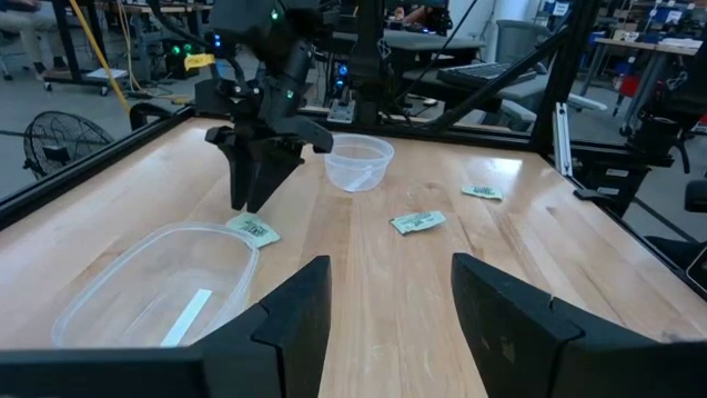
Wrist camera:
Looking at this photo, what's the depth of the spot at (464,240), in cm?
42.8
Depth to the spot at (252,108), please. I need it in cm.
37.0
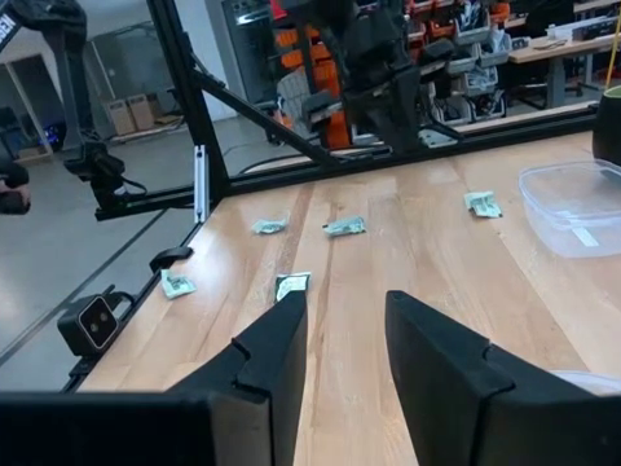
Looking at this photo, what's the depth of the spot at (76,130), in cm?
74.4
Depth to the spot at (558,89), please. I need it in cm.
216.9
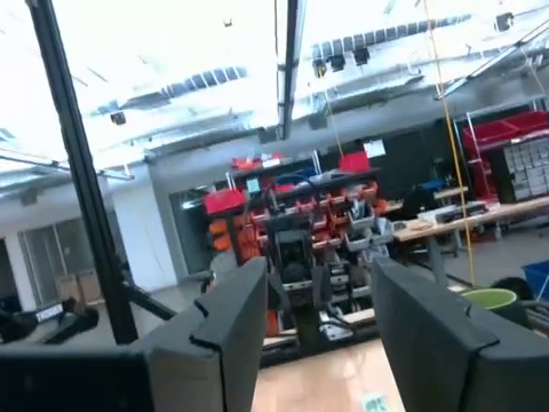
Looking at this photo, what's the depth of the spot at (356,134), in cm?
434.7
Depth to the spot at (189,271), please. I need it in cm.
454.6
